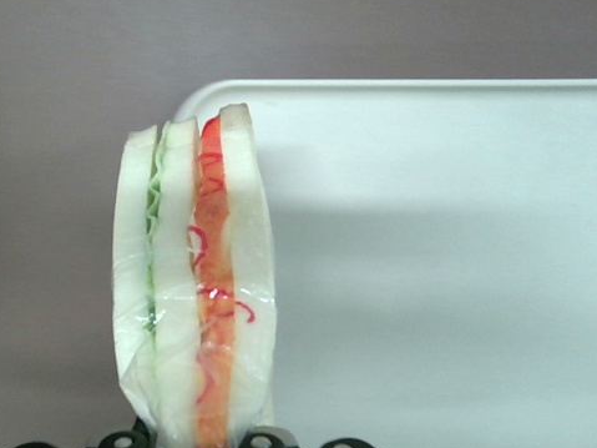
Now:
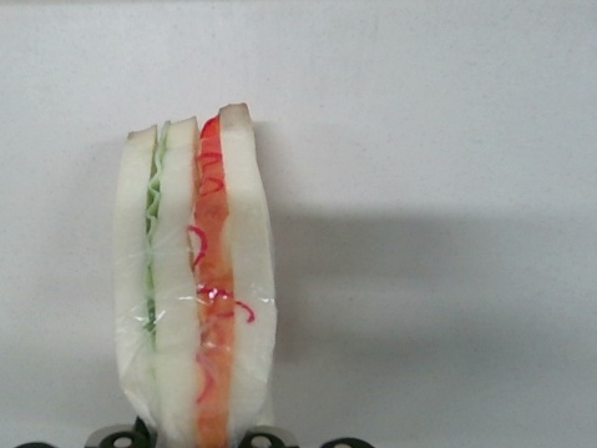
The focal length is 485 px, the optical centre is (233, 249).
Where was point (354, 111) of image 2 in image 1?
[576, 181]
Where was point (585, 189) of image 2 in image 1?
out of view
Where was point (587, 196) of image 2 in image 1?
out of view
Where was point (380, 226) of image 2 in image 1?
[586, 266]
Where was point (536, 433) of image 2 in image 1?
out of view
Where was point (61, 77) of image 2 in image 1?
[352, 153]
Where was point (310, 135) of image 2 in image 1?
[541, 198]
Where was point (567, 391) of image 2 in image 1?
out of view
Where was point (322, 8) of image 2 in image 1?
[561, 105]
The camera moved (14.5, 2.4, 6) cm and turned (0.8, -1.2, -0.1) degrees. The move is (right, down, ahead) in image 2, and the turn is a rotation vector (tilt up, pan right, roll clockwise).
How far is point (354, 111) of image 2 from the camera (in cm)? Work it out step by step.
In image 1: (576, 181)
Lens distortion: small
Corrected for the turn = (576, 181) rotated by (-0.8, 1.2, 0.1) degrees = (591, 188)
Parallax in x = 591 - 354 = 237 px
Pixels from centre = 591 - 233 = 358 px
Depth = (focal length · move right - pixels from centre · move ahead) / parallax = (485 · 14.5 - 358 · 6) / 237 = (7032.5 - 2148) / 237 = 4884.5 / 237 = 20.6 cm
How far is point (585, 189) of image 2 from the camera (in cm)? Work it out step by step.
In image 1: out of view, so can't triangulate
Depth ≈ 20.6 cm
